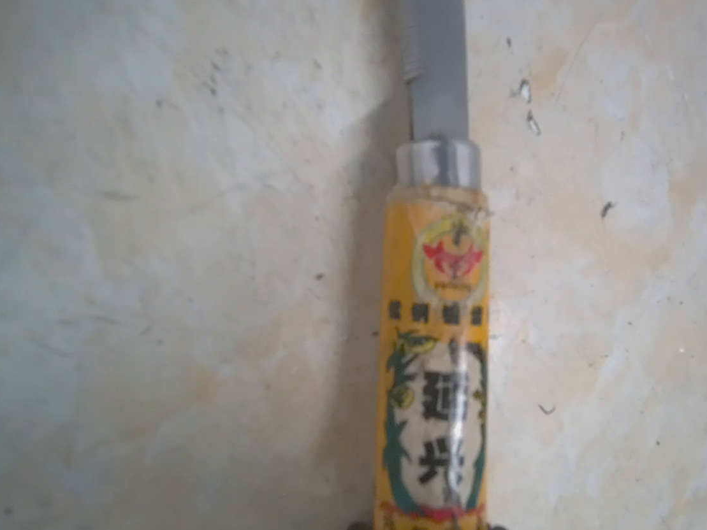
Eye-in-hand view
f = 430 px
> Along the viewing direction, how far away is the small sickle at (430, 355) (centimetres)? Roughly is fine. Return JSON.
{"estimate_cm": 7}
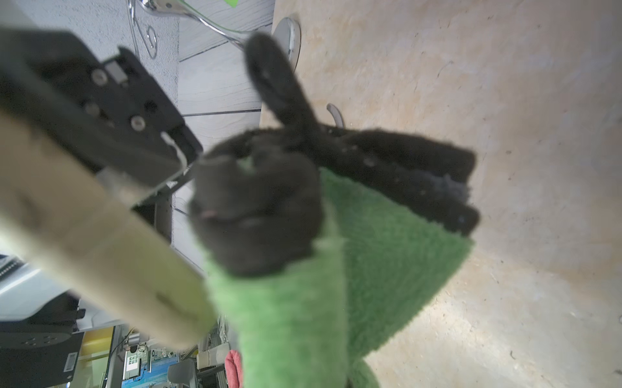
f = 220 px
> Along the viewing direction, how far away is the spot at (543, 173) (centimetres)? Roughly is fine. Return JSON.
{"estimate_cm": 16}
